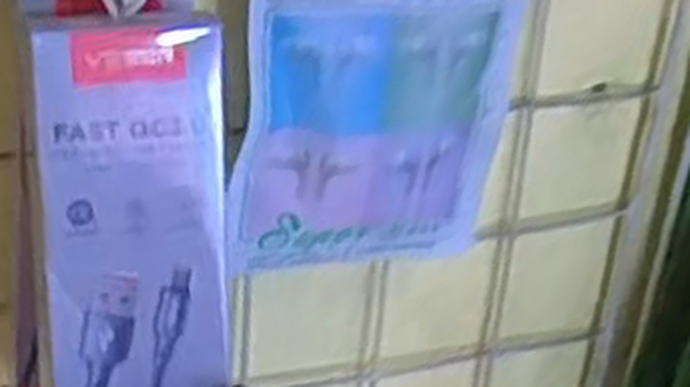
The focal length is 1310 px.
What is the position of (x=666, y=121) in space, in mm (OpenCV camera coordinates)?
(129, -29, 527)

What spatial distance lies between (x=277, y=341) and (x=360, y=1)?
0.467 ft

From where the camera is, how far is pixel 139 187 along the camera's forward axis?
35.1cm

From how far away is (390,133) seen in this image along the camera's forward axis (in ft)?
1.484

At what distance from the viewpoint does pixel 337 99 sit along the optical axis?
43.7 centimetres

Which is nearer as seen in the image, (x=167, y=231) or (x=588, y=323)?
(x=167, y=231)

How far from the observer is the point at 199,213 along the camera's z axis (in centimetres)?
35.9

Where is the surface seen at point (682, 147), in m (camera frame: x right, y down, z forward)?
(0.136, -0.019, 0.528)

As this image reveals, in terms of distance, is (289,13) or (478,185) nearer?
(289,13)

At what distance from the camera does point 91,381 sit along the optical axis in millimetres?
358

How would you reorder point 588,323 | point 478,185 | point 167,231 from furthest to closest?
point 588,323, point 478,185, point 167,231

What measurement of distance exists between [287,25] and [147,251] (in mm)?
101

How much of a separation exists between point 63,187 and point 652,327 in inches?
12.07

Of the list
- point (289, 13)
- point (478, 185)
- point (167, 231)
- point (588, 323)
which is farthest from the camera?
point (588, 323)

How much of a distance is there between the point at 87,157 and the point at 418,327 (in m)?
0.223

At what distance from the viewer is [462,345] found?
546 millimetres

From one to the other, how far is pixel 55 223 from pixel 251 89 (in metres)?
0.101

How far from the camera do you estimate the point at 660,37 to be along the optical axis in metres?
0.502

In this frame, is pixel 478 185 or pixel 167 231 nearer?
pixel 167 231

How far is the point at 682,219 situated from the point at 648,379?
0.078 metres

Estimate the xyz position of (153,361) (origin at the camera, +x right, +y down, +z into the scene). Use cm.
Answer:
(-5.3, 4.7, 36.3)

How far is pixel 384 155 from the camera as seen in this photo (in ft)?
1.496

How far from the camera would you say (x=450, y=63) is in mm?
449
